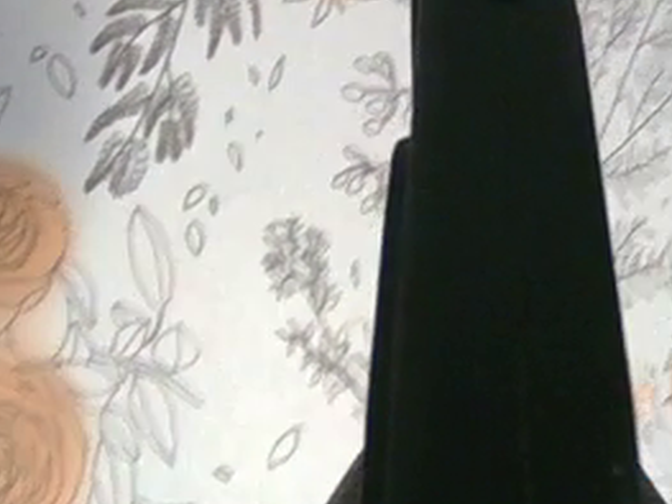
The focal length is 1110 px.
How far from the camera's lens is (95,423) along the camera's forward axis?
0.718 feet

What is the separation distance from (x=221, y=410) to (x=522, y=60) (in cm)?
15.6

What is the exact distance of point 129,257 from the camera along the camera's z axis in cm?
22.8

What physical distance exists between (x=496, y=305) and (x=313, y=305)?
0.174m

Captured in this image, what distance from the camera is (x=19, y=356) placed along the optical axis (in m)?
0.213

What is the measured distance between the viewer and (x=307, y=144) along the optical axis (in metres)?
0.258

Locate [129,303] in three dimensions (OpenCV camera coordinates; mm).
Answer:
(-40, 9, 226)

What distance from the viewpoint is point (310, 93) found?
261 mm

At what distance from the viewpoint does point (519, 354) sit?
0.075 meters

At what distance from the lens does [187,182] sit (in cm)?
23.8

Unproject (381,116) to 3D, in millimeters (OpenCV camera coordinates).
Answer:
(12, -34, 272)

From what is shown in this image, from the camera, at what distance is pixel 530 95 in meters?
0.087

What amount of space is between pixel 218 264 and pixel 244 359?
0.067 ft

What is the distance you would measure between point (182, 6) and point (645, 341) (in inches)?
6.21

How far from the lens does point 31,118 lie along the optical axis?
0.222 metres

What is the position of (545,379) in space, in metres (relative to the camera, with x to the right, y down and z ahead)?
(0.014, 0.008, 0.074)
